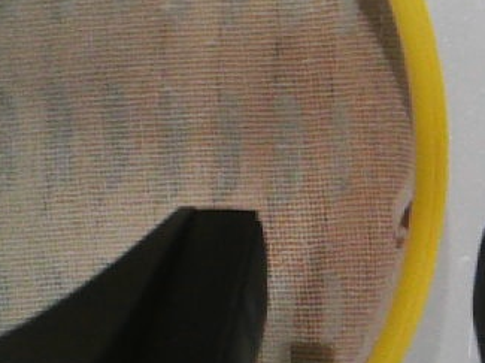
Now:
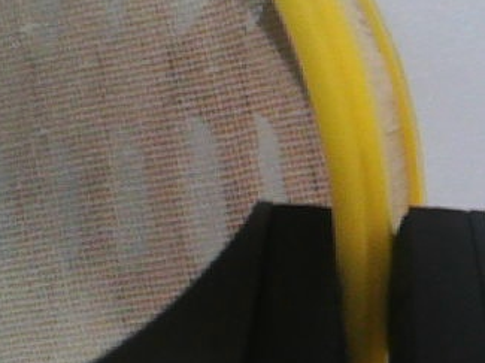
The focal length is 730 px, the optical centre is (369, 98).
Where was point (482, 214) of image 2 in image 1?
on the gripper
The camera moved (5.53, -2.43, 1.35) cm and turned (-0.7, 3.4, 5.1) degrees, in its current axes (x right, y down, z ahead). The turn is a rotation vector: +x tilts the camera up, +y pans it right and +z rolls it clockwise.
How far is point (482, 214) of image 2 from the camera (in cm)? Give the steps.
Match in image 1: it moves with the camera, so can't triangulate
Depth by eye ≈ 11.3 cm
